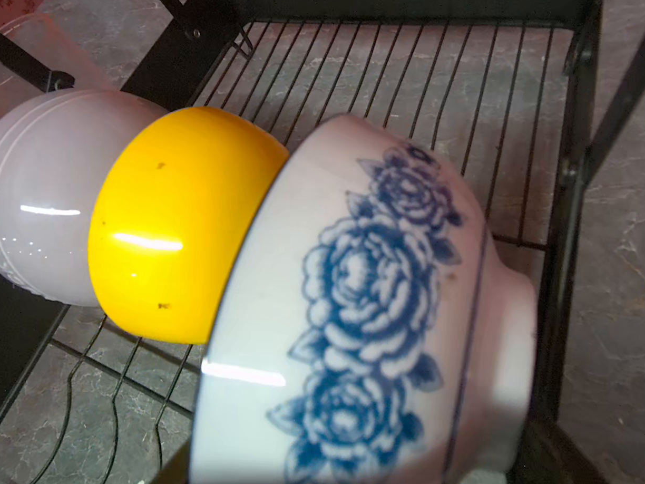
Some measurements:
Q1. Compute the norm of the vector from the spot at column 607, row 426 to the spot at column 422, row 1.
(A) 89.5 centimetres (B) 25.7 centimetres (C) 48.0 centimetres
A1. (B) 25.7 centimetres

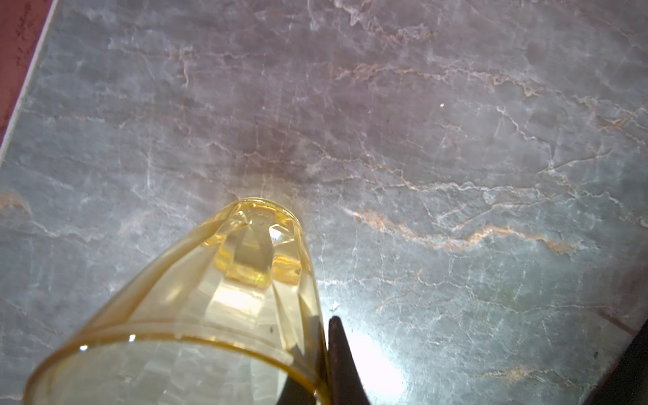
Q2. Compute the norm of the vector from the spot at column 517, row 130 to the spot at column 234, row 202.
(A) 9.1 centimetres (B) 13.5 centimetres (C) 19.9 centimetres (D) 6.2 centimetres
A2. (C) 19.9 centimetres

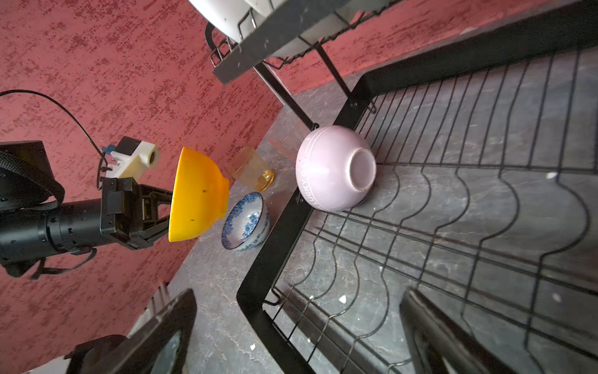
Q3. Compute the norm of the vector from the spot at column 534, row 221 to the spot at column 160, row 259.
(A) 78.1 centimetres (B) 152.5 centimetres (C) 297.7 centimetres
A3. (A) 78.1 centimetres

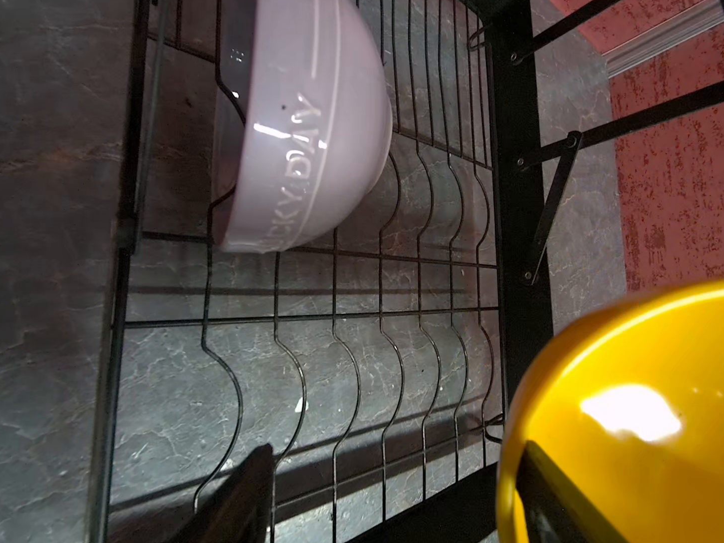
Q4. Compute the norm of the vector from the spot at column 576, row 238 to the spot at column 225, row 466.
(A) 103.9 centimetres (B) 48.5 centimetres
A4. (B) 48.5 centimetres

